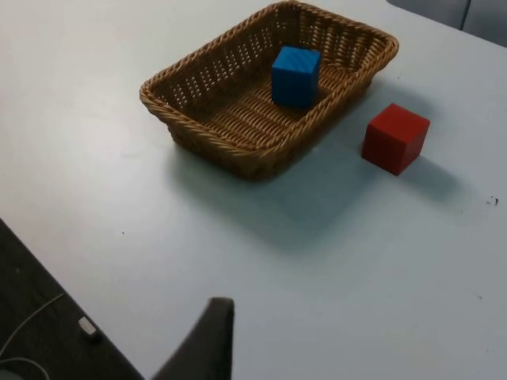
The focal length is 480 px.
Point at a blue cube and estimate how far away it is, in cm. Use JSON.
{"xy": [297, 75], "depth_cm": 57.8}
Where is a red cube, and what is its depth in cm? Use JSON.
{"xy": [395, 138], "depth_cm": 51.2}
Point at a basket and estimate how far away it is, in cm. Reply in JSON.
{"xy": [207, 119], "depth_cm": 60.1}
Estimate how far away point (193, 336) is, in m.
0.10
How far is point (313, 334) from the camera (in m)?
0.42
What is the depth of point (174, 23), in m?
0.79
